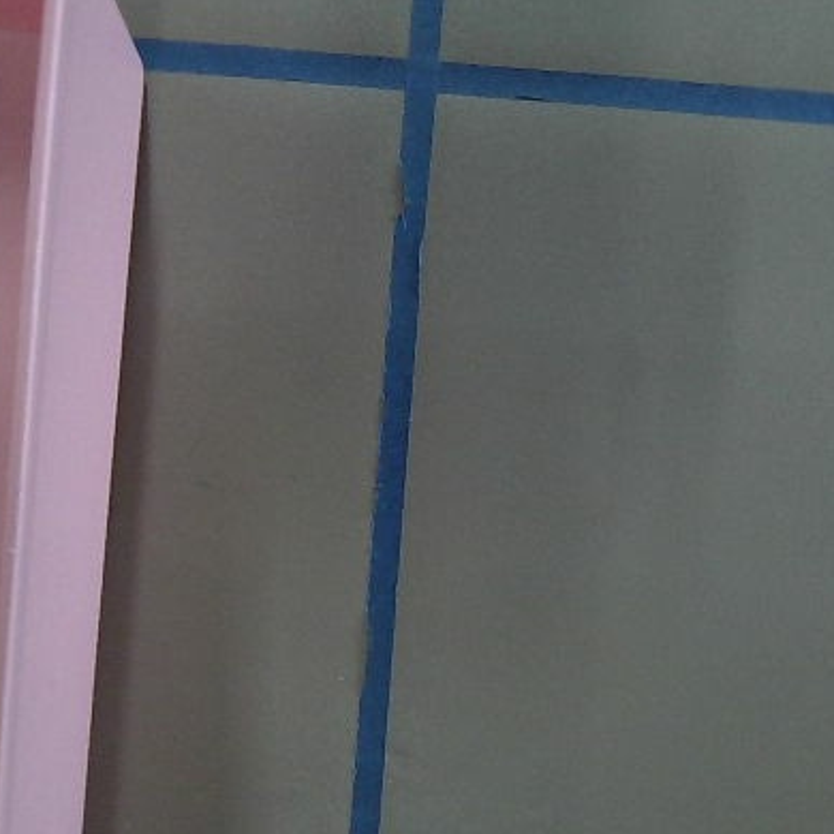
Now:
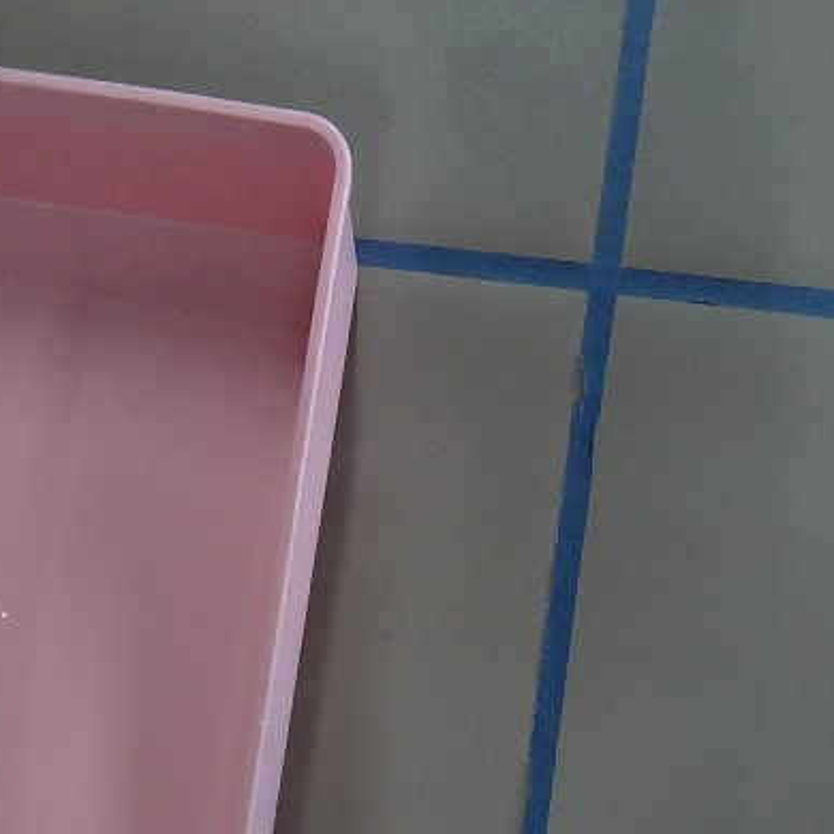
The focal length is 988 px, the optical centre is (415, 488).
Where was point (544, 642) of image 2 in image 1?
[377, 481]
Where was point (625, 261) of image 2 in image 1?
[444, 55]
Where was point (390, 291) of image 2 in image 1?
[183, 99]
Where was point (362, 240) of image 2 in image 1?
[145, 40]
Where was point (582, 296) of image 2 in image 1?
[398, 95]
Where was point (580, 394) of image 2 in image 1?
[402, 206]
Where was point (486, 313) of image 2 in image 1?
[293, 119]
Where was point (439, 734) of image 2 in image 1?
[269, 587]
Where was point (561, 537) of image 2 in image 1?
[389, 366]
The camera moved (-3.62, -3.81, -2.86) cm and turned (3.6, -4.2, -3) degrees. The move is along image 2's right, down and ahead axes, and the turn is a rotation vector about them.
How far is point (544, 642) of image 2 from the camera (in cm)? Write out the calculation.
Match in image 1: (377, 481)
Lens distortion: small
Without the rotation = (377, 481) rotated by (-3.6, 4.2, 3) degrees = (448, 543)
Parallax in y = 543 − 642 = -99 px
Pixels from centre = 543 − 488 = 55 px
Depth = (focal length × move down − pixels from centre × move ahead) ÷ parallax = (988 × (-3.81) − 55 × (-2.86)) ÷ (-99) = (-3764.28 − (-157.3)) ÷ (-99) = -3606.98 ÷ (-99) = 36.4 cm
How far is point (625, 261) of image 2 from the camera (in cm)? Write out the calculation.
Match in image 1: (444, 55)
Lens distortion: small
Without the rotation = (444, 55) rotated by (-3.6, 4.2, 3) degrees = (536, 129)
Parallax in y = 129 − 261 = -132 px
Pixels from centre = 129 − 488 = -359 px
Depth = (focal length × move down − pixels from centre × move ahead) ÷ parallax = (988 × (-3.81) − (-359) × (-2.86)) ÷ (-132) = (-3764.28 − 1026.74) ÷ (-132) = -4791.02 ÷ (-132) = 36.3 cm
